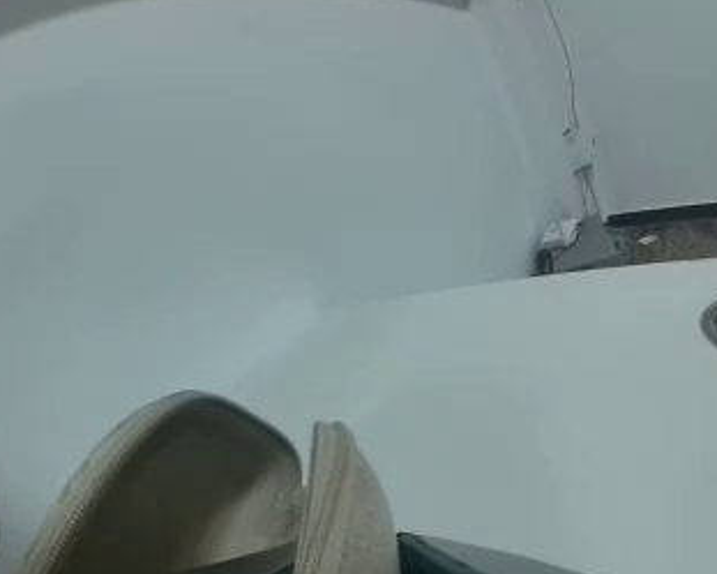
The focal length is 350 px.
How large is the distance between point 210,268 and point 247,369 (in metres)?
0.153

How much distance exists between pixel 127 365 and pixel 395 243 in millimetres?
556

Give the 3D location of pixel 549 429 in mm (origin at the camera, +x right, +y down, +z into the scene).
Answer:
(118, 83, 182)

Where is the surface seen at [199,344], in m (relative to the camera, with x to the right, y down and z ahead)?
(-0.214, 0.071, 0.441)

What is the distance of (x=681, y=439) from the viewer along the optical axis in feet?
0.434

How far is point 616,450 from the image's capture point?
0.148 m

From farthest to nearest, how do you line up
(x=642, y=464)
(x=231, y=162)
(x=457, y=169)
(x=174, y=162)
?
(x=457, y=169)
(x=231, y=162)
(x=174, y=162)
(x=642, y=464)

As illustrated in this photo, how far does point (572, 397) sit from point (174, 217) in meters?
0.486

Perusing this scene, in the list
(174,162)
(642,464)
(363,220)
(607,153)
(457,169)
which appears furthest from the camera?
(607,153)

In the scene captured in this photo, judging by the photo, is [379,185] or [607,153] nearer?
[379,185]

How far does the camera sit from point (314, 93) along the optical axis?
65.1 centimetres

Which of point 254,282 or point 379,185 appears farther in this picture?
point 379,185

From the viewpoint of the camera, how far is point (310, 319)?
1.867ft

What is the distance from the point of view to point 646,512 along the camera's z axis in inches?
4.39

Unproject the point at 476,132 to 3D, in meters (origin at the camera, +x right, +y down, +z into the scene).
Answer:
(0.380, -0.524, 1.120)

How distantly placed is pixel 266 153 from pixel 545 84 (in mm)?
1771

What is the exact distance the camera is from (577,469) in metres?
0.150

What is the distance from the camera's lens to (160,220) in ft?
1.408

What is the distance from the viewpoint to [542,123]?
154.5cm

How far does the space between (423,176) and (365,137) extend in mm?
199

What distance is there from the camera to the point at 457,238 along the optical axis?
94.6 cm

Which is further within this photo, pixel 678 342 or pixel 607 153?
pixel 607 153

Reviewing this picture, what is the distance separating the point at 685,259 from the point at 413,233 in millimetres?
1742
